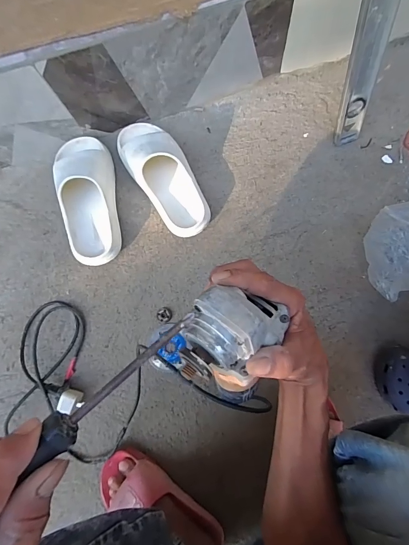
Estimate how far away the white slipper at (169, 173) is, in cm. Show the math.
Opposite edges: (128, 125), (202, 230)
Real span across the line of sight ~ 25.3 cm
Span in pixels = sqrt((202 - 128)**2 + (230 - 125)**2) = 128 px
Focal length ~ 320 px
Distance = focal length * real span / span in pixels = 320 * 25.3 / 128 = 63.2 cm
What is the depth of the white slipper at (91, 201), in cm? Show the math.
Opposite edges: (77, 137), (102, 264)
Real span across the line of sight ~ 24.9 cm
Span in pixels = sqrt((102 - 77)**2 + (264 - 137)**2) = 129 px
Distance = focal length * real span / span in pixels = 320 * 24.9 / 129 = 61.8 cm
